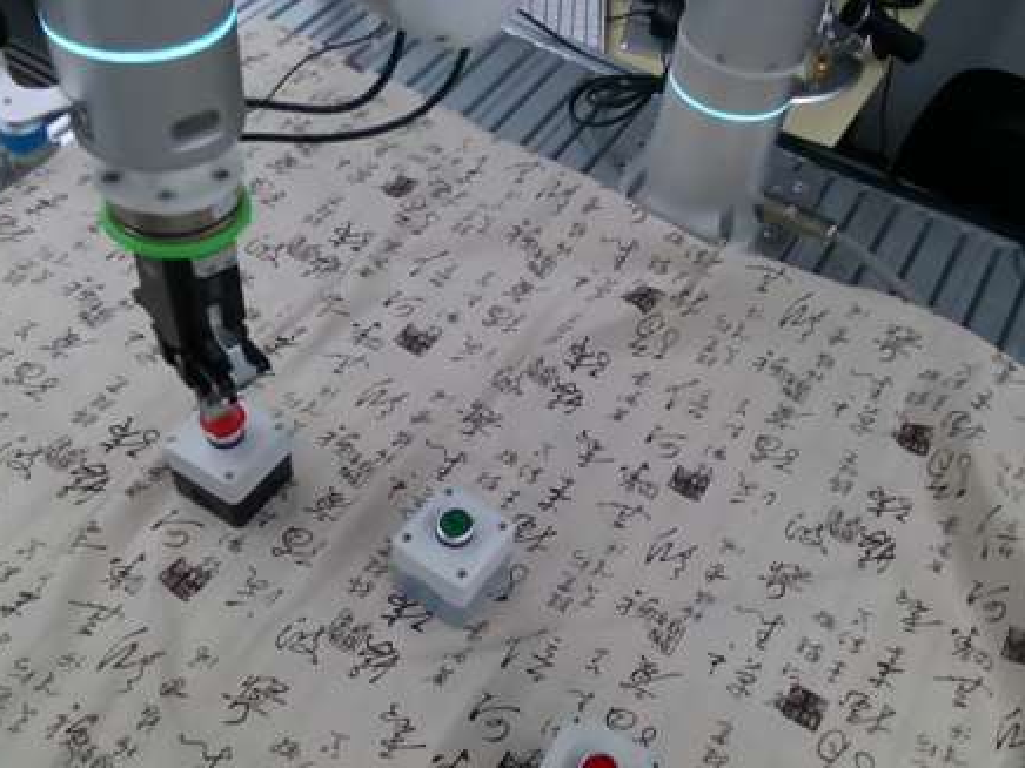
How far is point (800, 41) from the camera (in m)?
0.966
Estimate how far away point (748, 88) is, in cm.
99.2
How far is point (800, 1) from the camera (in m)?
0.925
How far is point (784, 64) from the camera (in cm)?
97.9
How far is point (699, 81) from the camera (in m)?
1.006
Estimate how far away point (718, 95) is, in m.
1.004
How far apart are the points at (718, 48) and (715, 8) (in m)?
0.035
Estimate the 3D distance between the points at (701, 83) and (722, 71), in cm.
2.7
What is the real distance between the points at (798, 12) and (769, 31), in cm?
2.8
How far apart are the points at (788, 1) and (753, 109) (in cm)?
11.2
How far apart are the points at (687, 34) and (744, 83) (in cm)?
7.1
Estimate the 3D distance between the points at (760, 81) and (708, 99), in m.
0.052
